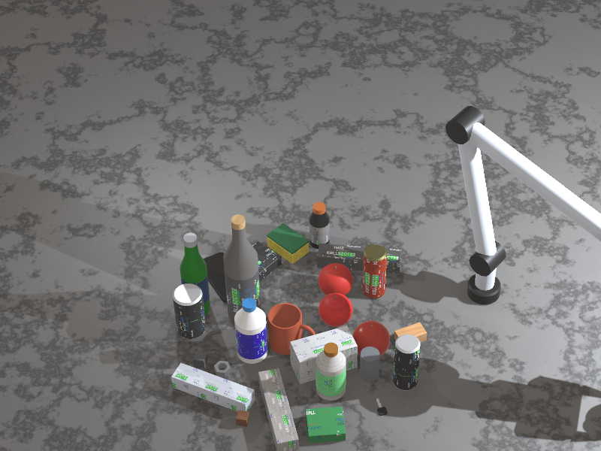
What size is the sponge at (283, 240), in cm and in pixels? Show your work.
True size ≈ 9.8 cm
Opposite edges: (271, 231), (304, 255)
Apparent size = sqrt((304 - 271)^2 + (255 - 231)^2) = 41 px
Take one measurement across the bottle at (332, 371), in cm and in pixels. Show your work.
True size ≈ 6.2 cm
Opposite edges: (316, 371), (345, 371)
Apparent size = 345 - 316 = 29 px
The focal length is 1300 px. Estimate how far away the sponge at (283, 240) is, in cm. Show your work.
Depth = focal length * true size / apparent size = 1300 * 9.8 / 41 = 310.7 cm
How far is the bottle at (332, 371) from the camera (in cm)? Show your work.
Depth = focal length * true size / apparent size = 1300 * 6.2 / 29 = 277.9 cm
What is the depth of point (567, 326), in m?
2.958
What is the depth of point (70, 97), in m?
3.566
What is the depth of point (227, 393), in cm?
279.0
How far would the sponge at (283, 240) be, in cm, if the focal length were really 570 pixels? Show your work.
Depth = focal length * true size / apparent size = 570 * 9.8 / 41 = 136.2 cm
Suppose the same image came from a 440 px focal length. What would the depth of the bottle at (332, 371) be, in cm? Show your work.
Depth = focal length * true size / apparent size = 440 * 6.2 / 29 = 94.1 cm
